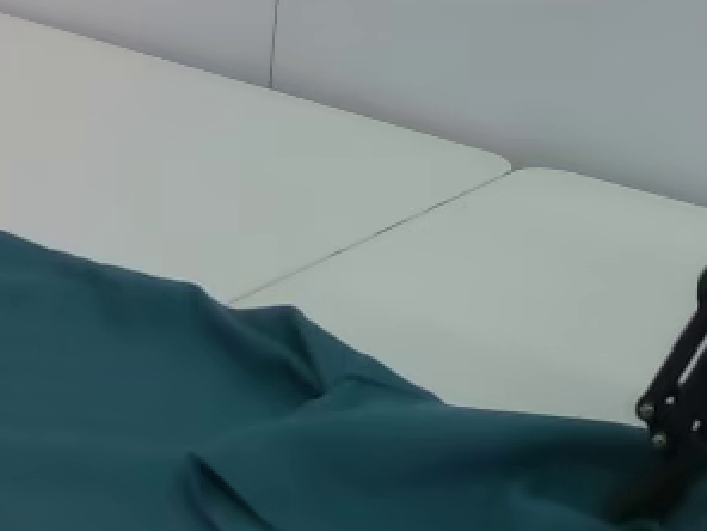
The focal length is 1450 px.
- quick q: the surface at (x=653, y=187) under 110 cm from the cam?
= yes
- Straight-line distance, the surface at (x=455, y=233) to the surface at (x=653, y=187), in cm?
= 17.4
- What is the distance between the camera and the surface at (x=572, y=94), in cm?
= 87.3
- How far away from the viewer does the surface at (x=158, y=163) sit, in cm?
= 79.9
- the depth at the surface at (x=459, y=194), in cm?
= 80.9
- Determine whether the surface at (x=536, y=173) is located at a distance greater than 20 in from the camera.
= yes
